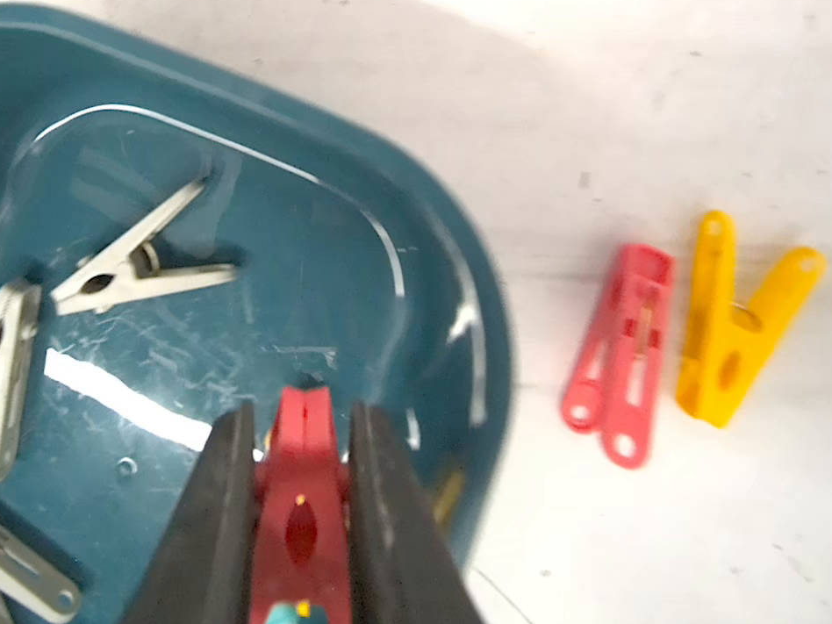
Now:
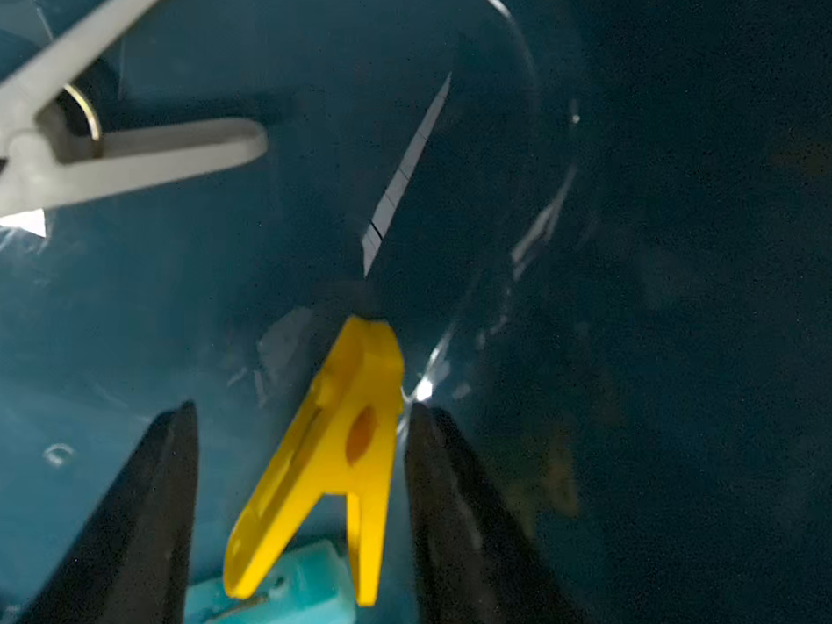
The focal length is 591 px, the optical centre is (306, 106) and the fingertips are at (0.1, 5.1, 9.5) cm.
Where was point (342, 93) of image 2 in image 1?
[278, 249]
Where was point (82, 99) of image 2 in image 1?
[150, 249]
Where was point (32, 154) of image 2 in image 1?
[126, 273]
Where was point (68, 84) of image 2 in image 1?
[144, 241]
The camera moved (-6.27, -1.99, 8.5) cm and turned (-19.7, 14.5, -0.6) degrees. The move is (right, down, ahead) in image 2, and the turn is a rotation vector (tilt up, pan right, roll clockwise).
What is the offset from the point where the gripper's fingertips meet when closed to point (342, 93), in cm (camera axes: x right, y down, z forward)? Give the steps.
In image 1: (278, 249)
Lens distortion: small
Corrected for the turn = (278, 249) rotated by (19.7, -14.5, 0.6) degrees = (123, 42)
Disparity in x = 123 - 342 = -219 px
Pixels from centre = 123 - 306 = -183 px
Depth = (focal length · move right - pixels from centre · move ahead) / disparity = (591 · (-6.27) - (-183) · 8.5) / (-219) = (-3705.57 - (-1555.5)) / (-219) = -2150.07 / (-219) = 9.8 cm
Right of the camera = (x - centre x) · depth / focal length = (342 - 306) · 9.8 / 591 = 0.6 cm
Down from the camera = (y - centre y) · depth / focal length = (93 - 106) · 9.8 / 591 = -0.2 cm
Offset = (right, down, depth) - fingertips = (0.6, -0.2, 9.8) - (0.1, 5.1, 9.5) = (0.5, -5.3, 0.3) cm
Between the fingers? no
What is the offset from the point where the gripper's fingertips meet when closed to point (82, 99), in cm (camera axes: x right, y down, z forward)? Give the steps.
In image 1: (150, 249)
Lens distortion: small
Corrected for the turn = (150, 249) rotated by (19.7, -14.5, 0.6) degrees = (-21, 43)
Disparity in x = -21 - 82 = -103 px
Pixels from centre = -21 - 306 = -327 px
Depth = (focal length · move right - pixels from centre · move ahead) / disparity = (591 · (-6.27) - (-327) · 8.5) / (-103) = (-3705.57 - (-2779.5)) / (-103) = -926.07 / (-103) = 9.0 cm
Right of the camera = (x - centre x) · depth / focal length = (82 - 306) · 9.0 / 591 = -3.4 cm
Down from the camera = (y - centre y) · depth / focal length = (99 - 106) · 9.0 / 591 = -0.1 cm
Offset = (right, down, depth) - fingertips = (-3.4, -0.1, 9.0) - (0.1, 5.1, 9.5) = (-3.5, -5.2, -0.5) cm
Between the fingers? no
